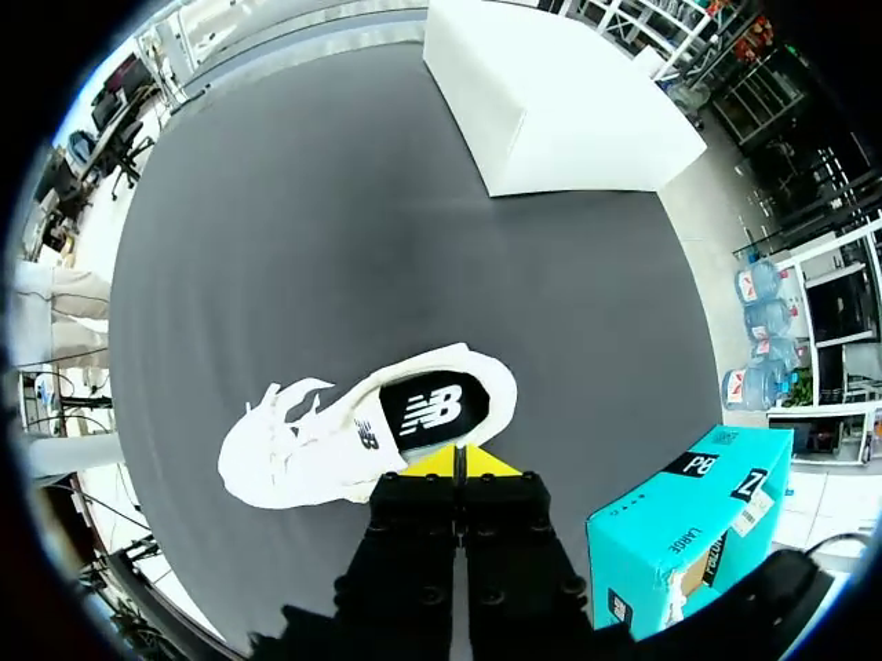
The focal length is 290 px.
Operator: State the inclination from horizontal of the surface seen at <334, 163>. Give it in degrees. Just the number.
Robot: 0
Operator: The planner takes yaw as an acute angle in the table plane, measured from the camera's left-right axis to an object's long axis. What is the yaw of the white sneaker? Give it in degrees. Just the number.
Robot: 19
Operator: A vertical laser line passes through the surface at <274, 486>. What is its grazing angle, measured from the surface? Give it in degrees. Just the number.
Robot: 72
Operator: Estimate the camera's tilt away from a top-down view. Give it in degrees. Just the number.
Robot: 10
